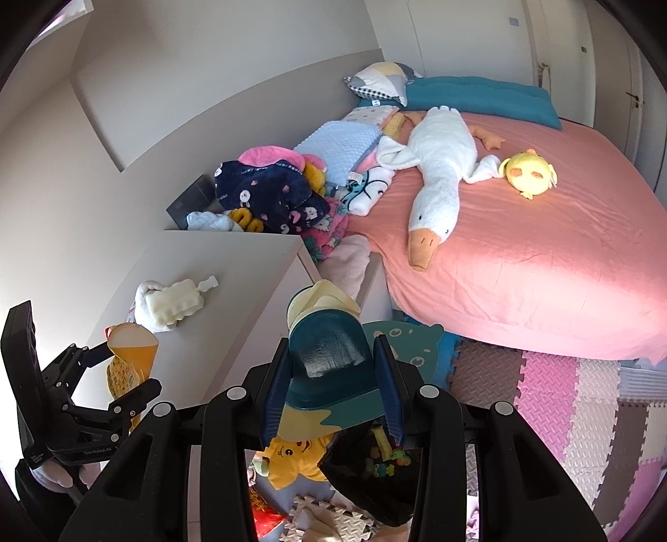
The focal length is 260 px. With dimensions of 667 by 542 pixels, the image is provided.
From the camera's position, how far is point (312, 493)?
27.89 inches

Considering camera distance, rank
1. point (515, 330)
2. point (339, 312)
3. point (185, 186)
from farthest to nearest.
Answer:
1. point (515, 330)
2. point (185, 186)
3. point (339, 312)

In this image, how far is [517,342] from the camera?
0.750 meters

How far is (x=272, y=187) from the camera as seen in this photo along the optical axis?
0.583m

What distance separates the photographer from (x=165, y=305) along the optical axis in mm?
298

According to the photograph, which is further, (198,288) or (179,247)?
(179,247)

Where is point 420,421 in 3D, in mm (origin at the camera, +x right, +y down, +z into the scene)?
(27, 43, 66)

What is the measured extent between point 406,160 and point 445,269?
0.430 meters

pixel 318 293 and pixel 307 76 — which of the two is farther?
pixel 307 76

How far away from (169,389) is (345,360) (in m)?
0.296

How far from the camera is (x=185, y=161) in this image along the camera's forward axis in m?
0.617

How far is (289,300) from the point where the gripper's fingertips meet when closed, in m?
0.265

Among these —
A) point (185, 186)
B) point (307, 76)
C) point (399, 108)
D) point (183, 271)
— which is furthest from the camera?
point (399, 108)

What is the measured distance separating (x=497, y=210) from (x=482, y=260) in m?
0.206

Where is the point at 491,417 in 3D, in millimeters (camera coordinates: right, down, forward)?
(51, 45, 62)

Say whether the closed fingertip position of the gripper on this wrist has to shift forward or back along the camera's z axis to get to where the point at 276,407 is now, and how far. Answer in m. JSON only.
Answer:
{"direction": "back", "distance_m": 0.046}

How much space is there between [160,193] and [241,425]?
2.447ft

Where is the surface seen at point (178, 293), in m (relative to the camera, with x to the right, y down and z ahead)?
(-0.219, 0.019, 0.314)

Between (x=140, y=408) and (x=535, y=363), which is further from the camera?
(x=535, y=363)

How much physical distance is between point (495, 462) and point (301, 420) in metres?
0.092

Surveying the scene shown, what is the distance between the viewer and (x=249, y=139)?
812 mm

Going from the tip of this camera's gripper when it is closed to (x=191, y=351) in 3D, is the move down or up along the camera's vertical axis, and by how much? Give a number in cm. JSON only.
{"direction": "down", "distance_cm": 6.1}

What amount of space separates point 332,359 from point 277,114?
110.5 centimetres

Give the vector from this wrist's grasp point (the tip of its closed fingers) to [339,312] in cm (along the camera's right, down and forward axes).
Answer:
(0.2, -2.1, -1.1)

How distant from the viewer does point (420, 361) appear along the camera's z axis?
5.20 inches

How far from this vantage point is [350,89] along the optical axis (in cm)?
134.8

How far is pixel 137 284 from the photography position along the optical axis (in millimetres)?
473
